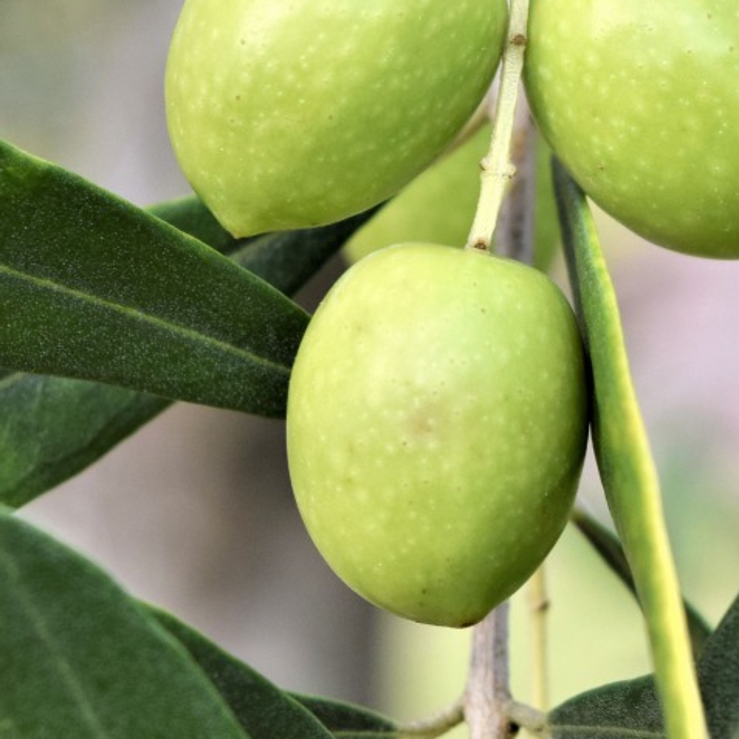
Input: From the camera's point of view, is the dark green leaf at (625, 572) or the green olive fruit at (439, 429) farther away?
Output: The dark green leaf.
